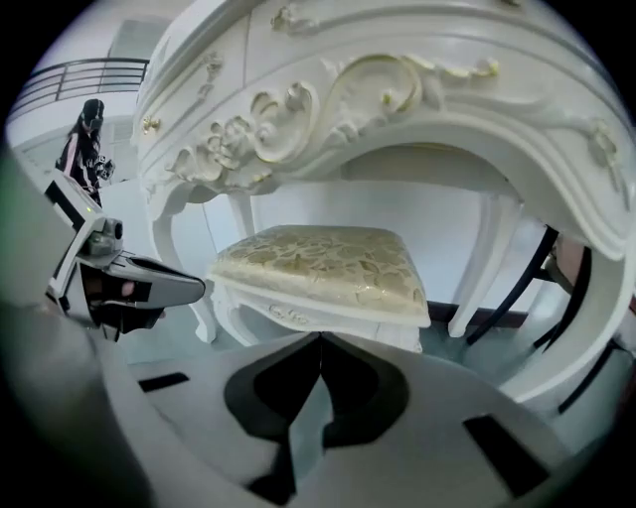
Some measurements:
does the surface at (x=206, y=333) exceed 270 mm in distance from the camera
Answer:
yes
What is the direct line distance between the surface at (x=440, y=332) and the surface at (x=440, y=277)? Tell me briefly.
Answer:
approx 244 mm
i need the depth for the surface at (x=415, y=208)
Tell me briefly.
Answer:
The surface at (x=415, y=208) sits about 420 mm away.
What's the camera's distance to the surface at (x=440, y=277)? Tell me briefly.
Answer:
479 mm or so.
